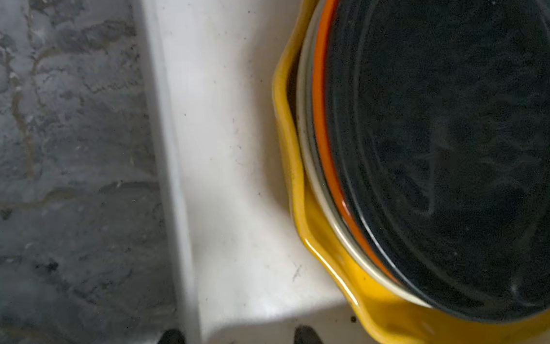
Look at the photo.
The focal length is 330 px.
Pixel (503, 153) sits 6.2 inches from the camera.
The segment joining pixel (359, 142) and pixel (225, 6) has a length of 3.1 inches.
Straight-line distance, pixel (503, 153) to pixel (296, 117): 3.9 inches.
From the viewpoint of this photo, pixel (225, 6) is 5.5 inches away.
